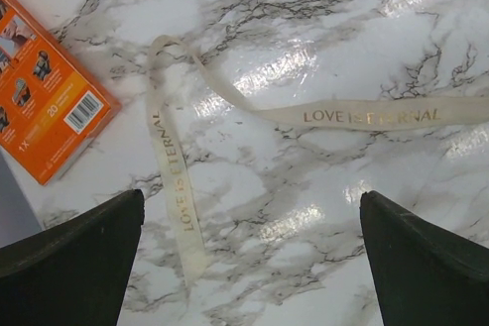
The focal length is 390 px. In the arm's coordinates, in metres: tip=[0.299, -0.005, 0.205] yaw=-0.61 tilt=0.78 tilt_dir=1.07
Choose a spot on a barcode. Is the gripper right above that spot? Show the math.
Barcode: pixel (88, 106)
Spot straight below the gripper: (281, 149)
Offset right in the image ~ -0.159 m
Offset up in the image ~ 0.038 m
Image right, in the arm's axes = (cos(yaw), sin(yaw)) = (cos(-0.61), sin(-0.61)) = (0.820, -0.573)
Image up, in the arm's axes = (-sin(yaw), cos(yaw)) = (0.573, 0.820)
Move = offset right * image right + offset up * image up = -0.159 * (0.820, -0.573) + 0.038 * (0.573, 0.820) = (-0.109, 0.122) m
New position = tip + move = (0.299, -0.005) + (-0.109, 0.122) = (0.190, 0.117) m
Length of the move = sqrt((-0.109)**2 + 0.122**2) = 0.164 m
Lined up (within 0.02 m)? 0.164 >= 0.02, so no
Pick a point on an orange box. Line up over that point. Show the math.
Orange box: pixel (16, 80)
Spot straight below the gripper: (281, 149)
Offset right in the image ~ -0.222 m
Offset up in the image ~ 0.059 m
Image right, in the arm's axes = (cos(yaw), sin(yaw)) = (cos(-0.61), sin(-0.61)) = (0.820, -0.573)
Image up, in the arm's axes = (-sin(yaw), cos(yaw)) = (0.573, 0.820)
Move = offset right * image right + offset up * image up = -0.222 * (0.820, -0.573) + 0.059 * (0.573, 0.820) = (-0.148, 0.176) m
New position = tip + move = (0.299, -0.005) + (-0.148, 0.176) = (0.151, 0.171) m
Length of the move = sqrt((-0.148)**2 + 0.176**2) = 0.230 m
Lined up before the move (within 0.02 m)? 0.230 >= 0.02, so no
